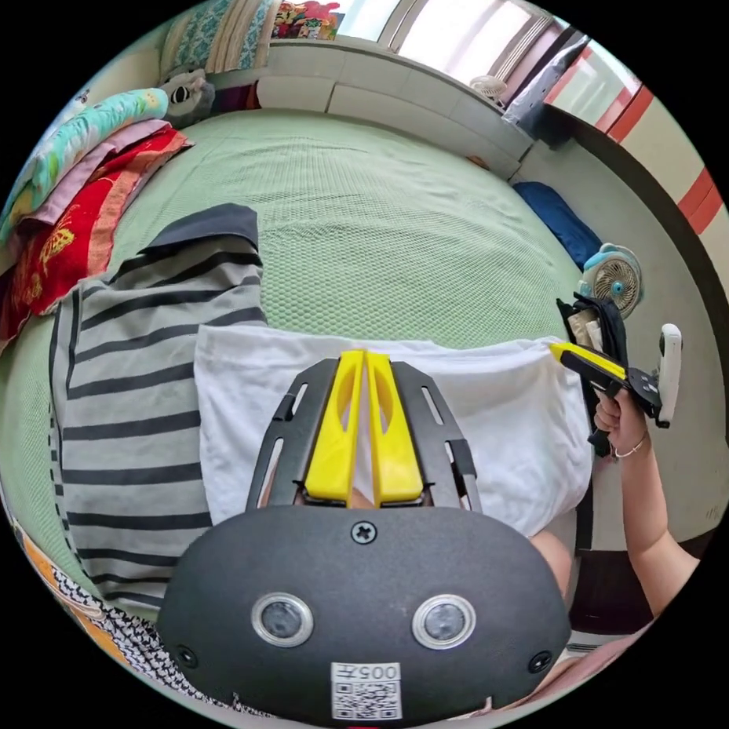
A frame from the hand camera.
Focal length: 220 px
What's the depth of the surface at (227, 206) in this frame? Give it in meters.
Around 0.166 meters.
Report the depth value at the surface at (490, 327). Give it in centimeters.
Depth: 30.9 centimeters.
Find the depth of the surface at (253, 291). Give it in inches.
Around 6.7 inches.
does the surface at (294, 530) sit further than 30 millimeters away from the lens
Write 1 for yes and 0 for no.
1
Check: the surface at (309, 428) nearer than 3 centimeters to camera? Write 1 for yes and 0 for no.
0
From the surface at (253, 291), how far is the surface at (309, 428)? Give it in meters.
My estimate is 0.147 meters.
